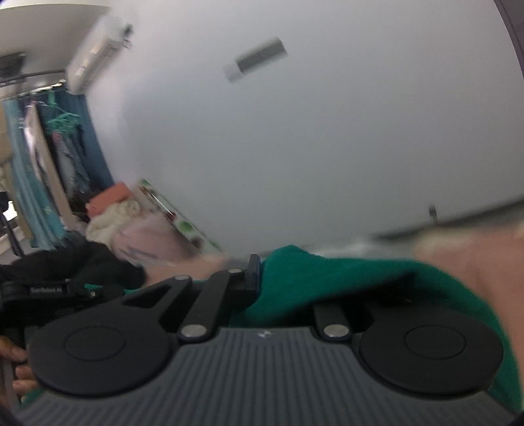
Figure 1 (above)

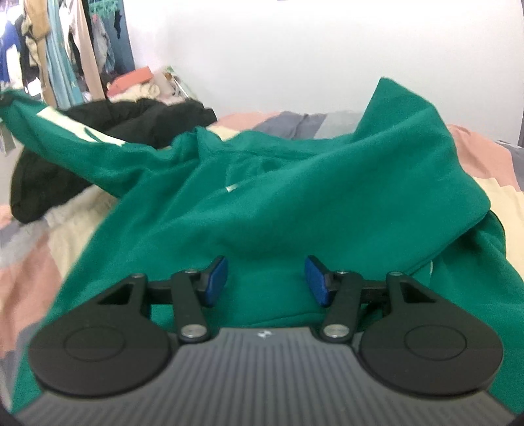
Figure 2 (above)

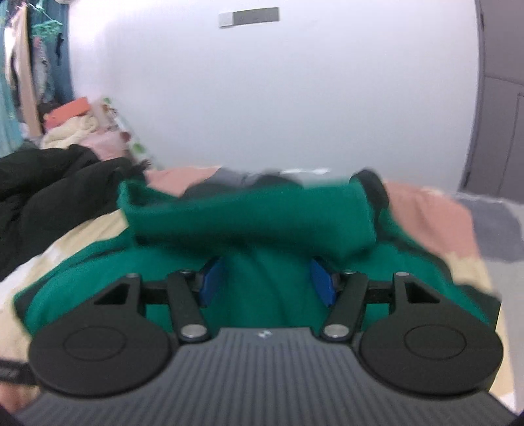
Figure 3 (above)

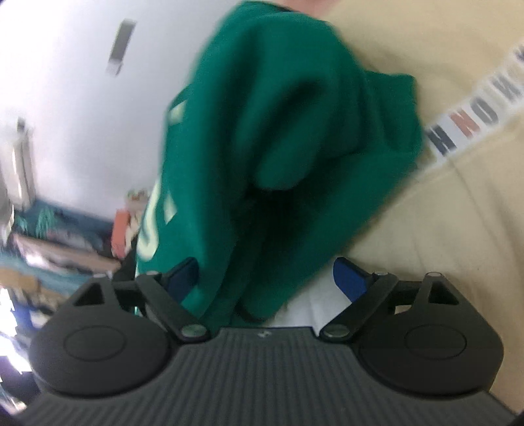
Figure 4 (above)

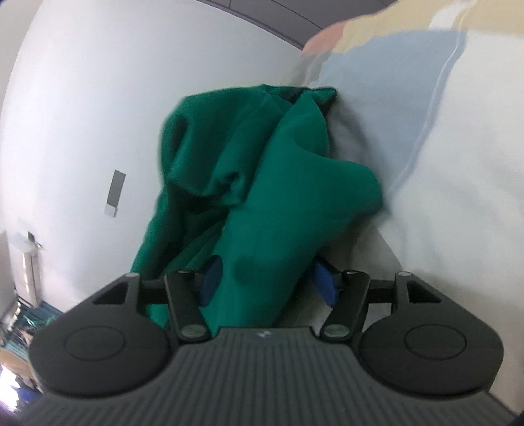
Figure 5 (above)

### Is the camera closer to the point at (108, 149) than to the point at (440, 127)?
No.

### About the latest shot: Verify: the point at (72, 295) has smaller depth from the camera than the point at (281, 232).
No.

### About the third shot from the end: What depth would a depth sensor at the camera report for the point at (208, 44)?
Depth: 120.2 centimetres.

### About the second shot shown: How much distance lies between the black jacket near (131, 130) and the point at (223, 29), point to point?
126.4 centimetres

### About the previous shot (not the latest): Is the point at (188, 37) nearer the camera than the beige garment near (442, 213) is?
No.

